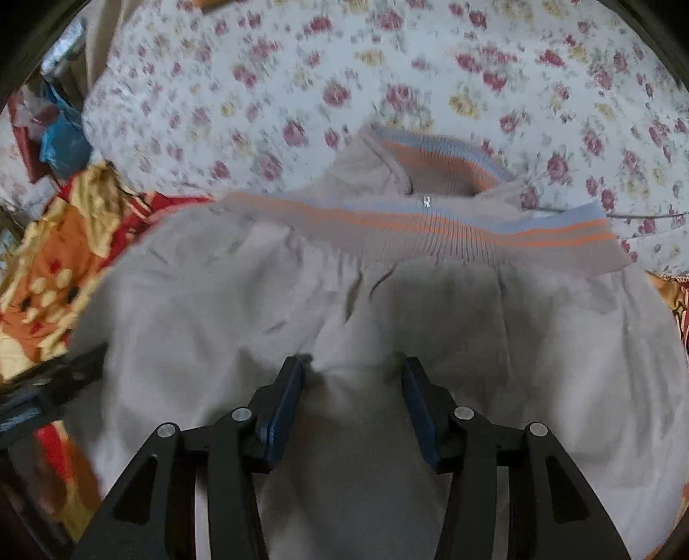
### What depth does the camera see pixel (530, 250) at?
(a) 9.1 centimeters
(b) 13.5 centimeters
b

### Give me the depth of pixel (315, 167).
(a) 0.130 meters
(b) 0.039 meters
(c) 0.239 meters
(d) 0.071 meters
c

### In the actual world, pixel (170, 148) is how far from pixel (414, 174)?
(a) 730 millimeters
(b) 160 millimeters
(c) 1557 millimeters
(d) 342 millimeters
d

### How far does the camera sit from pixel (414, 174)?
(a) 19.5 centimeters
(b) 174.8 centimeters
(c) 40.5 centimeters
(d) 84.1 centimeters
a

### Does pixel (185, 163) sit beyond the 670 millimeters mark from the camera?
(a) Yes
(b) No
b

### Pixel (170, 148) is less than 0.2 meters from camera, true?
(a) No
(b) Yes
a

